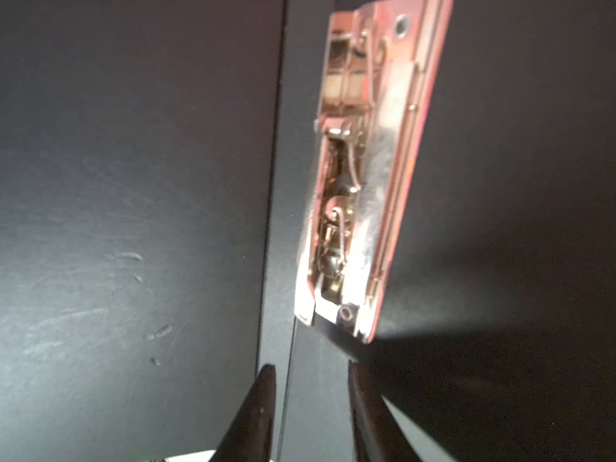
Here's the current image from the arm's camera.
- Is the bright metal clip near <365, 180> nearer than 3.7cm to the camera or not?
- No.
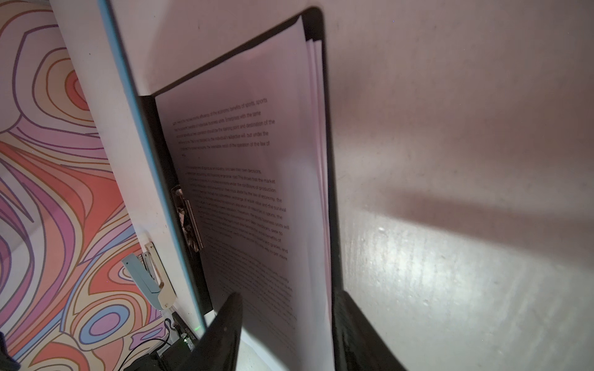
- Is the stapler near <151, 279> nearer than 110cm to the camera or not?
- Yes.
